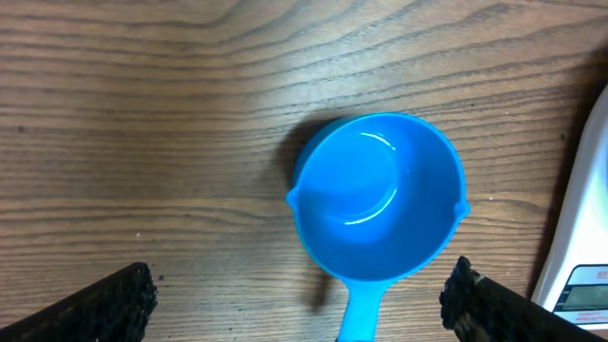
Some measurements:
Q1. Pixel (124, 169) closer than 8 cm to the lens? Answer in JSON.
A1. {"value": false}

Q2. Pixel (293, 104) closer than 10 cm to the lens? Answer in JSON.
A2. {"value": false}

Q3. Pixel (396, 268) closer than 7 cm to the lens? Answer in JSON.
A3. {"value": false}

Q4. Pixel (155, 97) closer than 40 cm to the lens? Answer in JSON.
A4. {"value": true}

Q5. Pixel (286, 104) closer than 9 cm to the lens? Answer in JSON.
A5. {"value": false}

